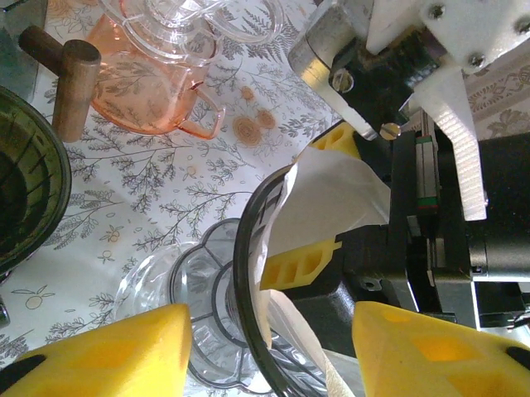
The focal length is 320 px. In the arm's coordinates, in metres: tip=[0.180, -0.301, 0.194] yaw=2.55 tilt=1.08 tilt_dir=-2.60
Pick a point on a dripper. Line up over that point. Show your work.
Dripper: at (217, 332)
Going straight down, the gripper lands at: (251, 321)
Error right in the picture ≈ 0.027 m, ignoring height (the point only appears left of the landing spot because of the viewpoint)
Error up in the picture ≈ 0.003 m
Picture right, in the arm's axes = (cos(yaw), sin(yaw)) = (cos(2.55), sin(2.55)) = (-0.830, 0.558)
Picture up, in the arm's axes = (-sin(yaw), cos(yaw)) = (-0.558, -0.830)
Move = error right × picture right + error up × picture up = 0.027 × (-0.830, 0.558) + 0.003 × (-0.558, -0.830) = (-0.024, 0.013) m
Target = tip + move = (0.180, -0.301) + (-0.024, 0.013) = (0.156, -0.288) m
Distance to move = √((-0.024)² + 0.013²) = 0.027 m
Lined up to begin with (within 0.02 m)? 0.027 ≥ 0.02, so no
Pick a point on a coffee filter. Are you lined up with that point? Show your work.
Coffee filter: at (327, 208)
Going straight down, the gripper lands at: (251, 321)
Error right in the picture ≈ 0.042 m
Error up in the picture ≈ 0.052 m
Picture right, in the arm's axes = (cos(yaw), sin(yaw)) = (cos(2.55), sin(2.55)) = (-0.830, 0.558)
Picture up, in the arm's axes = (-sin(yaw), cos(yaw)) = (-0.558, -0.830)
Move = error right × picture right + error up × picture up = 0.042 × (-0.830, 0.558) + 0.052 × (-0.558, -0.830) = (-0.064, -0.020) m
Target = tip + move = (0.180, -0.301) + (-0.064, -0.020) = (0.116, -0.321) m
Distance to move = √((-0.064)² + (-0.020)²) = 0.067 m
Lined up (within 0.02 m)? 0.067 ≥ 0.02, so no
